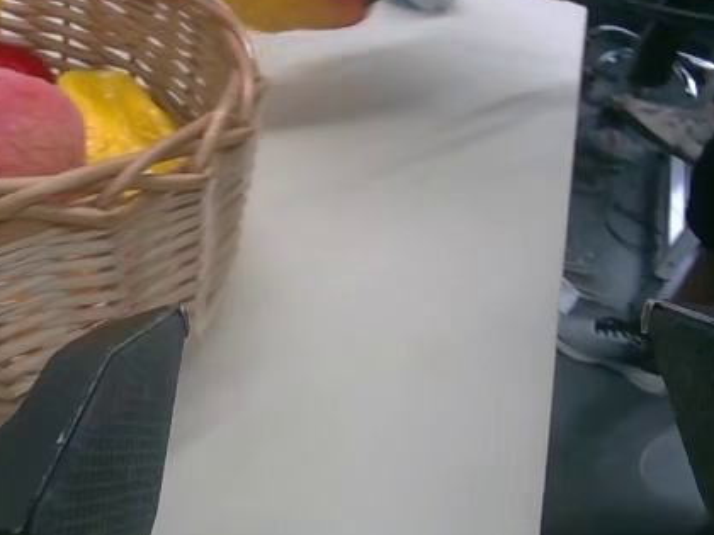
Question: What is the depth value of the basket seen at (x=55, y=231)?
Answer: 6.4 inches

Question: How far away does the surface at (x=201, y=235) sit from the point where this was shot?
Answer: 7.8 inches

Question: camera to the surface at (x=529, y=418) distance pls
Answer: 10.7 inches

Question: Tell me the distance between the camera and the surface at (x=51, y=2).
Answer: 11.7 inches

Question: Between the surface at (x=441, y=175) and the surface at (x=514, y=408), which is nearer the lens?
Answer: the surface at (x=514, y=408)

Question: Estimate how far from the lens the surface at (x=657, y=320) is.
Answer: 4.0 inches

